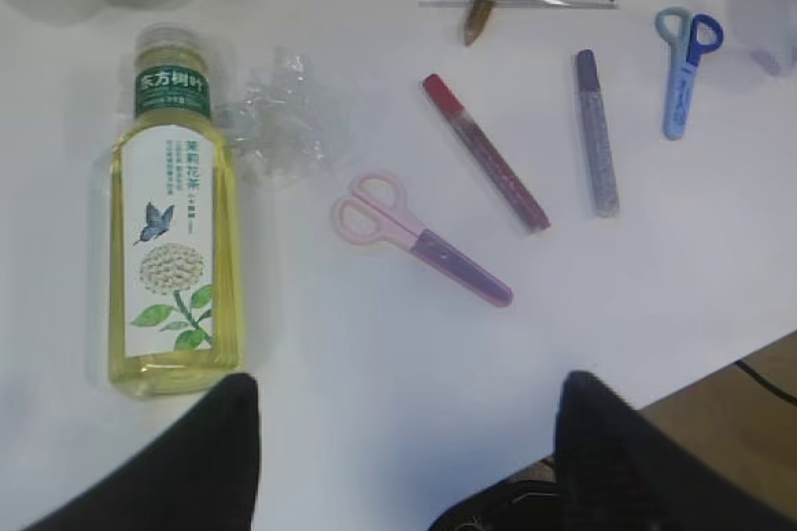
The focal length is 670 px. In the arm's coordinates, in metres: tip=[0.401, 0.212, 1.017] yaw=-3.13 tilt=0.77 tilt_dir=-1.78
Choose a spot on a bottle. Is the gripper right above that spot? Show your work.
Bottle: at (179, 257)
Where the gripper would land: (300, 480)
Offset right in the picture: about -0.068 m
Offset up in the picture: about 0.097 m
Picture right, in the arm's axes = (cos(yaw), sin(yaw)) = (cos(-3.13), sin(-3.13)) = (-1.000, -0.012)
Picture up, in the arm's axes = (-sin(yaw), cos(yaw)) = (0.012, -1.000)
Move = offset right * picture right + offset up * picture up = -0.068 * (-1.000, -0.012) + 0.097 * (0.012, -1.000) = (0.069, -0.096) m
New position = tip + move = (0.401, 0.212) + (0.069, -0.096) = (0.470, 0.116) m
Distance to move = sqrt(0.069^2 + (-0.096)^2) = 0.118 m
Lined up (within 0.02 m)? 0.118 >= 0.02, so no
